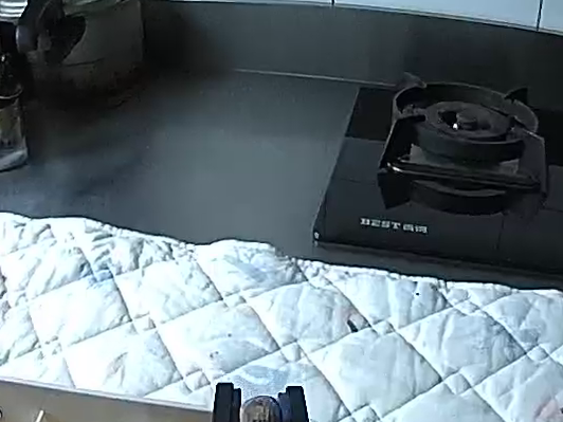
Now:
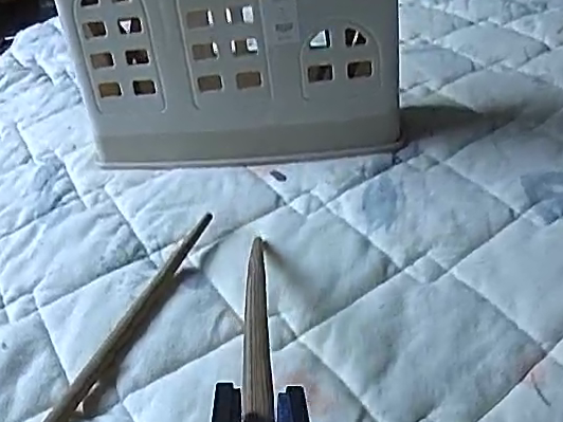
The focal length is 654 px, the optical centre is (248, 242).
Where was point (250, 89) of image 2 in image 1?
out of view
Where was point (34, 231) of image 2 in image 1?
out of view
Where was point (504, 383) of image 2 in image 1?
out of view
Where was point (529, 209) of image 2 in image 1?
out of view
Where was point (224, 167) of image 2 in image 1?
out of view
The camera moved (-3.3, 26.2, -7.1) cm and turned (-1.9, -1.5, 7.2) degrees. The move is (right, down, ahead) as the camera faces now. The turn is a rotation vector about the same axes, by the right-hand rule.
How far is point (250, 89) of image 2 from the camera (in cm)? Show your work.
Match in image 1: out of view, so can't triangulate
Depth by eye ≈ 35.8 cm
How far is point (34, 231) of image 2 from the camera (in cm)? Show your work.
Match in image 1: out of view, so can't triangulate
Depth by eye ≈ 35.8 cm
